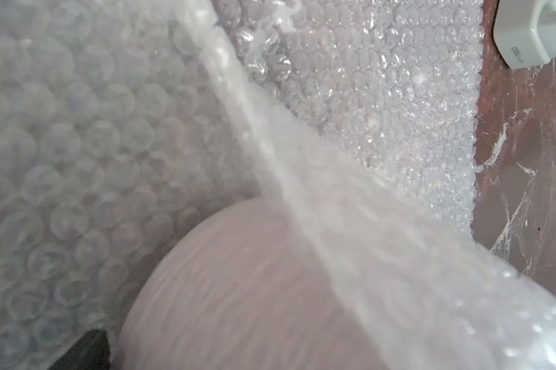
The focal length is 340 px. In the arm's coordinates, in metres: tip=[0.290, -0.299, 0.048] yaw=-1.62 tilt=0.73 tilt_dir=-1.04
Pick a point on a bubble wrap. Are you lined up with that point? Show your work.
Bubble wrap: at (20, 113)
Going straight down, the gripper lands at: (192, 294)
Error right in the image: about -0.048 m
Error up in the image: about 0.061 m
Image right, in the arm's axes = (cos(yaw), sin(yaw)) = (cos(-1.62), sin(-1.62)) = (-0.049, -0.999)
Image up, in the arm's axes = (-sin(yaw), cos(yaw)) = (0.999, -0.049)
Move = error right * image right + error up * image up = -0.048 * (-0.049, -0.999) + 0.061 * (0.999, -0.049) = (0.063, 0.045) m
Goal = tip + move = (0.290, -0.299) + (0.063, 0.045) = (0.353, -0.254) m
Length of the move = sqrt(0.063^2 + 0.045^2) = 0.077 m
Lined up (within 0.02 m)? 0.077 >= 0.02, so no
